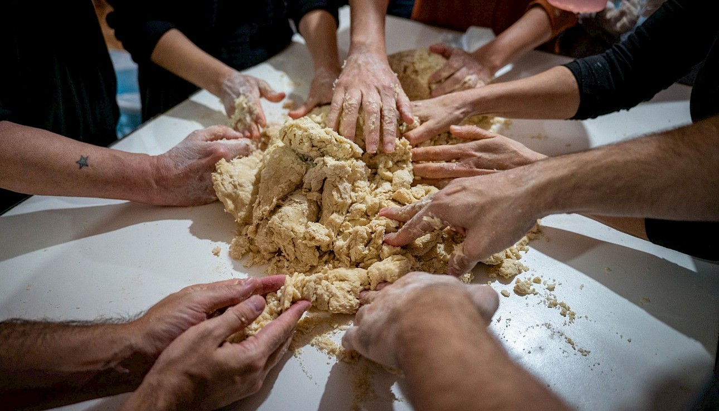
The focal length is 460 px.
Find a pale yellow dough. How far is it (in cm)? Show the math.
Position in the image: (331, 216)
Endpoints: (217, 194), (525, 248)
Size in the image = √((525 − 217)² + (248 − 194)²) = 313 px
Real size ≈ 37.0 cm
Depth = focal length × real size ÷ size in the image = 460 × 37.0 ÷ 313 = 54.4 cm
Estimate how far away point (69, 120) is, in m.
0.71
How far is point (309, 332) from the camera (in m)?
0.50
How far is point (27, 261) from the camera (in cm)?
56.3
